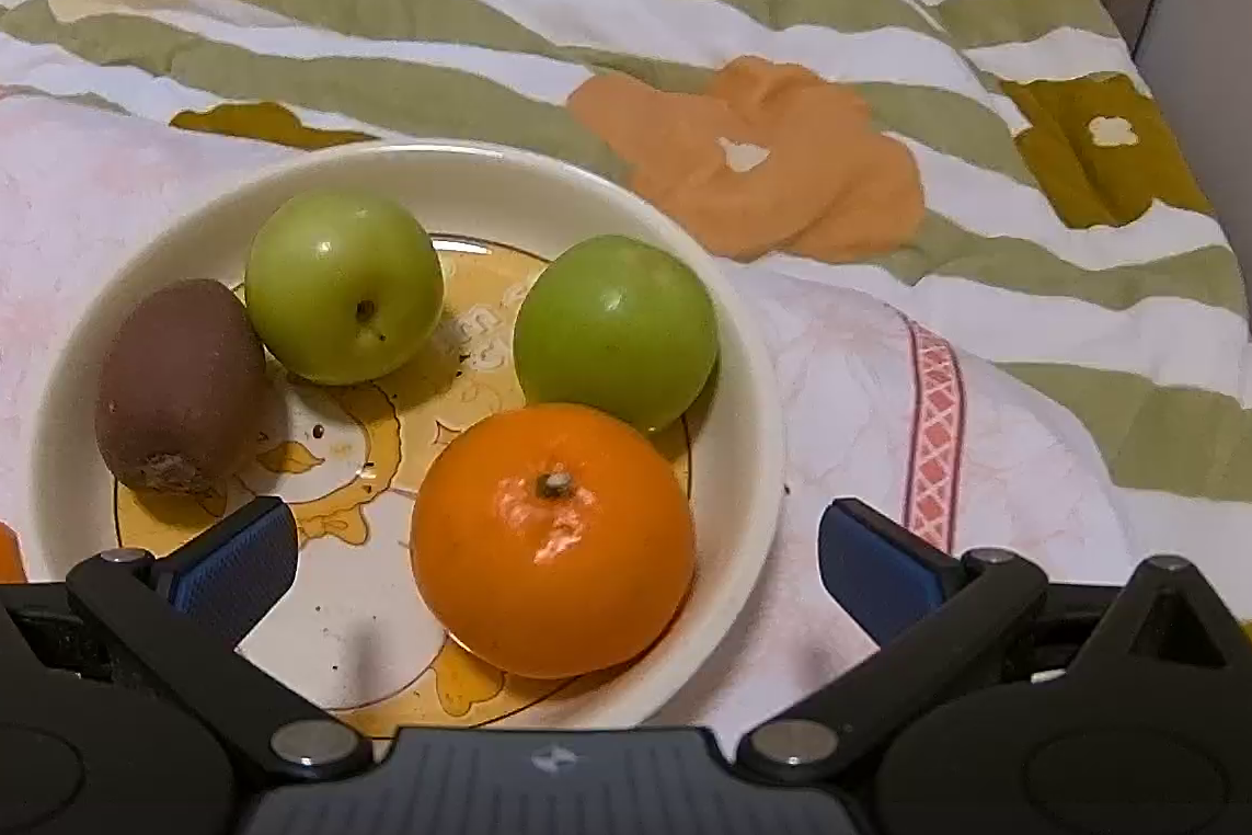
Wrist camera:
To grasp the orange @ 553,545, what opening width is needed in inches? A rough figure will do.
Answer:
around 2 inches
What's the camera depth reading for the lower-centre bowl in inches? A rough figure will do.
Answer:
around 7 inches
